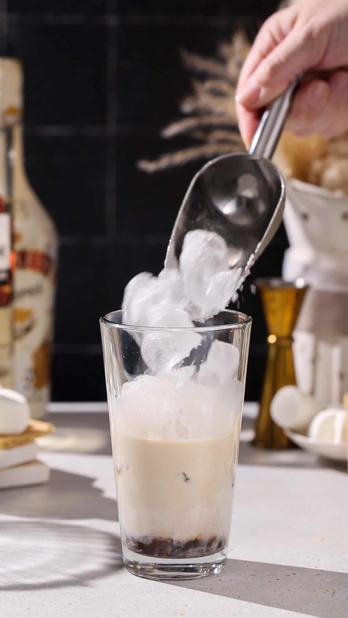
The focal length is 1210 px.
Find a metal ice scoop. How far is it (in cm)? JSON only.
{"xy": [237, 194], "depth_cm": 76.5}
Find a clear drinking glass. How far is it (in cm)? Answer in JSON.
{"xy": [176, 440], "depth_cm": 62.5}
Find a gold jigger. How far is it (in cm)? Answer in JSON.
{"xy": [277, 353], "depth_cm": 88.8}
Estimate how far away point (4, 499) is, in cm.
76.4
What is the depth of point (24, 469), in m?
0.784
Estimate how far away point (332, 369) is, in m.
0.910
